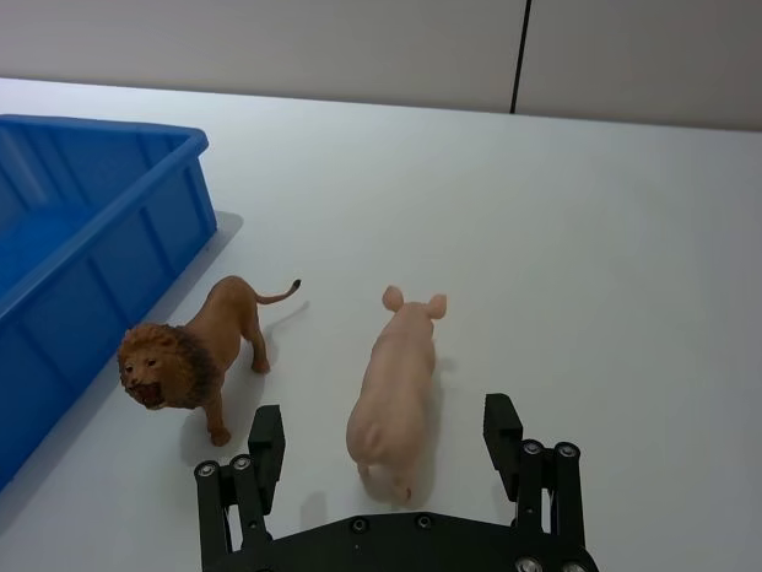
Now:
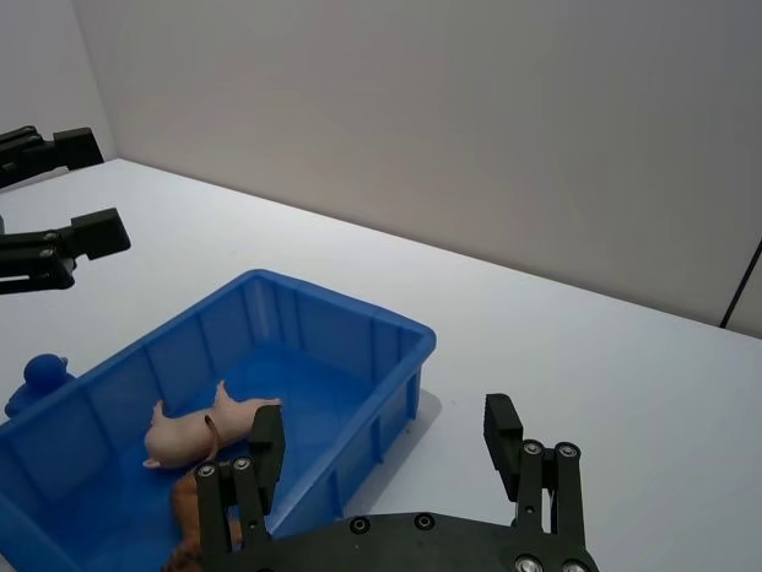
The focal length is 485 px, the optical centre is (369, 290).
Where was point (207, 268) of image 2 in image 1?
out of view
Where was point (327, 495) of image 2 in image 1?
[98, 300]
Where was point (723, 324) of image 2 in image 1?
[512, 109]
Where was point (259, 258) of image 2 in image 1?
hidden
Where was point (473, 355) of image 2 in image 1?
[276, 175]
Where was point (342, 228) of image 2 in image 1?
[134, 94]
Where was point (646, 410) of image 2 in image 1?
[441, 184]
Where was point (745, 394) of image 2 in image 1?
[526, 155]
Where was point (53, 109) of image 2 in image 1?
out of view
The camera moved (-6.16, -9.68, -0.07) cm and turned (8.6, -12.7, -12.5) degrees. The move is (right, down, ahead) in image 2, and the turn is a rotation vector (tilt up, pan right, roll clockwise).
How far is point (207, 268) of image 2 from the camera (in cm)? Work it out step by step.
Same point in image 1: out of view, so can't triangulate
Depth by eye ~ 55.9 cm
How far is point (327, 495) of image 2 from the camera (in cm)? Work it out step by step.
Same point in image 1: (98, 300)
Lens distortion: small
With the camera's turn undone = (98, 300) rotated by (-8.6, 12.7, 12.5) degrees = (220, 326)
Parallax in y = 326 - 495 = -169 px
Pixels from centre = 326 - 290 = 36 px
Depth = (focal length * move down - pixels from centre * move ahead) / parallax = (485 * (-9.68) - 36 * (-0.07)) / (-169) = (-4694.8 - (-2.52)) / (-169) = -4692.28 / (-169) = 27.8 cm
